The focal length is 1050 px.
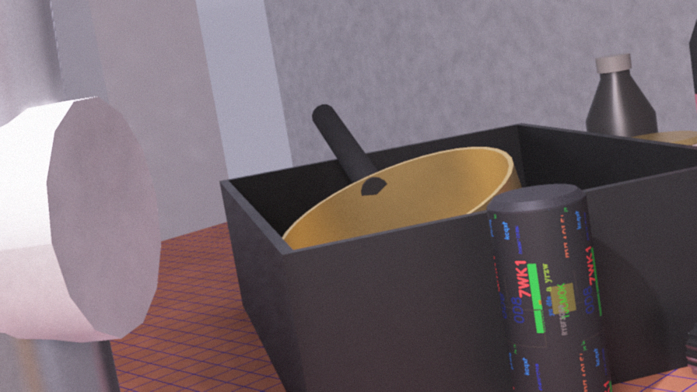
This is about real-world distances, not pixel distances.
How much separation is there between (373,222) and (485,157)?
0.104m

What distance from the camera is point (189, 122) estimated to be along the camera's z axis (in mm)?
2789

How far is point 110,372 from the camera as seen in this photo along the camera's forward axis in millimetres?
337

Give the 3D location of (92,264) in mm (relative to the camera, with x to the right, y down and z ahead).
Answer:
(-75, 20, 308)

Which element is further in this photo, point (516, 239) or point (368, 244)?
point (368, 244)

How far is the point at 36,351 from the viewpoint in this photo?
1.026 ft

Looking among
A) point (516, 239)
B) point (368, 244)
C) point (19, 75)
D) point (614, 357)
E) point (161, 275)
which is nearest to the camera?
point (19, 75)

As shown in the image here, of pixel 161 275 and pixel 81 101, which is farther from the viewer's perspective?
pixel 161 275

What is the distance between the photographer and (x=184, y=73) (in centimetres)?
277.8

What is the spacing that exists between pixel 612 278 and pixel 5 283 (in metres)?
0.418

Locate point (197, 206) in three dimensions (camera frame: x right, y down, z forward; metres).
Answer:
(-0.404, 0.028, 2.808)

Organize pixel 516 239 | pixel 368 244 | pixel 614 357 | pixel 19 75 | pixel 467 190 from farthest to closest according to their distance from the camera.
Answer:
pixel 467 190 → pixel 614 357 → pixel 368 244 → pixel 516 239 → pixel 19 75

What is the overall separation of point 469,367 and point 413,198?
203 mm

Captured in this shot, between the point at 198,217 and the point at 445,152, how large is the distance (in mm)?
2101

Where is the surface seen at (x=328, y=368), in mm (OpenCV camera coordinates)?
(-11, 98, 594)

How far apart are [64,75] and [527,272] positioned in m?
2.415

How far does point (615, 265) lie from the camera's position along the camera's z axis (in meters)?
0.624

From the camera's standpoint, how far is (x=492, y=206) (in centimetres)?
55.5

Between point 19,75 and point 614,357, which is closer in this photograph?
point 19,75

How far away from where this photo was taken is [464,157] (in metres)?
0.756

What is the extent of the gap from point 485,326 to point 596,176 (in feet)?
0.961

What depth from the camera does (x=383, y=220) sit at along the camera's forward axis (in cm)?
79.2

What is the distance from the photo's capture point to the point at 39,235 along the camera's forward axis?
0.288 meters
